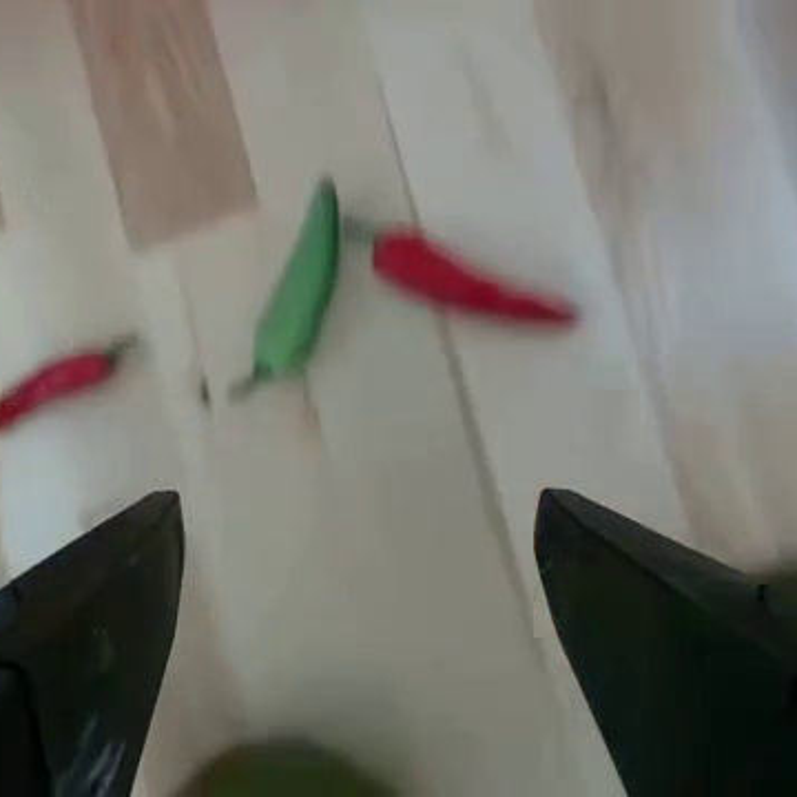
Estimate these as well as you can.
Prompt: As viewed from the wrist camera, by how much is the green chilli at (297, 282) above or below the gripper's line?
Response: Shift 1.7 centimetres up to line up.

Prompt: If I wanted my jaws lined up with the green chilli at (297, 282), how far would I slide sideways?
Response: Probably 1.0 centimetres left.

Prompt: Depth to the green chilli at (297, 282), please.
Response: Close to 20.1 centimetres.

